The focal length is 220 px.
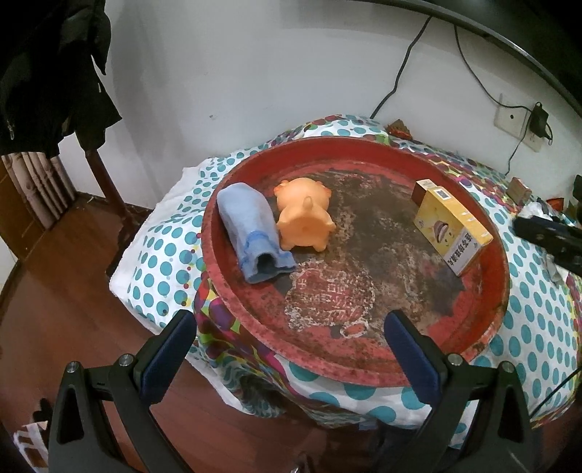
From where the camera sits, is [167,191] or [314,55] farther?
[167,191]

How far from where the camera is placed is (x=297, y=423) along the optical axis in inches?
21.56

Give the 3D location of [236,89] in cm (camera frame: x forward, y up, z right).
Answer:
(47.3, 41.5, -14.2)

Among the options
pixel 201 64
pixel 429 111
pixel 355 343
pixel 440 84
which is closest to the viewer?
pixel 355 343

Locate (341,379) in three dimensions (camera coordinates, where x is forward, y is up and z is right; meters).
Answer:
(0.105, -0.072, 0.028)

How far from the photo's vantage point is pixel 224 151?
64.5 centimetres

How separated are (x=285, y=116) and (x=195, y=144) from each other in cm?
34.6

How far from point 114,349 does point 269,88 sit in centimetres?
112.7

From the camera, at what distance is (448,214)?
7.16 inches

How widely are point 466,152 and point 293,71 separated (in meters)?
0.45

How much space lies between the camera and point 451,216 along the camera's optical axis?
7.04 inches

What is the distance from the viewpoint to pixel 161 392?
0.06 metres

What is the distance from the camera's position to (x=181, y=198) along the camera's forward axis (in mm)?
526

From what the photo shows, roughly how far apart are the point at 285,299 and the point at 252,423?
0.65 metres

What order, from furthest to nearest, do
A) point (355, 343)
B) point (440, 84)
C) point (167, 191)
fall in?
point (167, 191) > point (440, 84) > point (355, 343)

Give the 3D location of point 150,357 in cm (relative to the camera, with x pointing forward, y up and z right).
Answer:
(6.4, -4.1, -5.2)

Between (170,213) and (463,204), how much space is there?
0.58m

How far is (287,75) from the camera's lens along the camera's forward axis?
0.41 m

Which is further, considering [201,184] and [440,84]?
[201,184]

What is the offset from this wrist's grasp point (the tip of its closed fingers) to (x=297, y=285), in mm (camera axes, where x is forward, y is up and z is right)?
(59, 2, 6)

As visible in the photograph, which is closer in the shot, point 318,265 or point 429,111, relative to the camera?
point 318,265

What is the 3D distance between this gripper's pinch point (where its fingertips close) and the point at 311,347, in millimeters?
48

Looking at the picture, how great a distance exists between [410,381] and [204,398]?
0.78 meters

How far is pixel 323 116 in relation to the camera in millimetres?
470

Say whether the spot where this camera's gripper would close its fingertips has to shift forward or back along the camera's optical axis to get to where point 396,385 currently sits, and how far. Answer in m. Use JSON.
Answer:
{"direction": "back", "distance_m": 0.031}

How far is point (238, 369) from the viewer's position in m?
0.29

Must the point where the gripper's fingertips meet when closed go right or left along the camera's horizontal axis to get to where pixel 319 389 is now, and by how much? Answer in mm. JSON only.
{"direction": "right", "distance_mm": 21}
